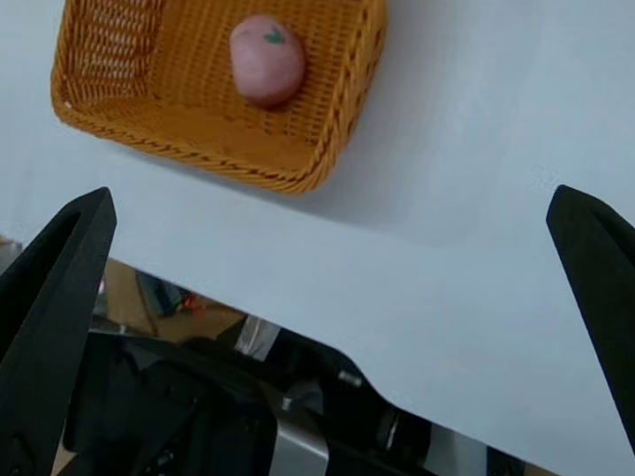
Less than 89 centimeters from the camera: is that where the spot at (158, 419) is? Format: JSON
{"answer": true}
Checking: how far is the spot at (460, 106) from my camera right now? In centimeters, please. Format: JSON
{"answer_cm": 41.3}
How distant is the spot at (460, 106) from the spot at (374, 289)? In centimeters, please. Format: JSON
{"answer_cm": 14.3}
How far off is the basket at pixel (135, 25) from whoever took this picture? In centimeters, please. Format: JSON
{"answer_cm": 45.2}
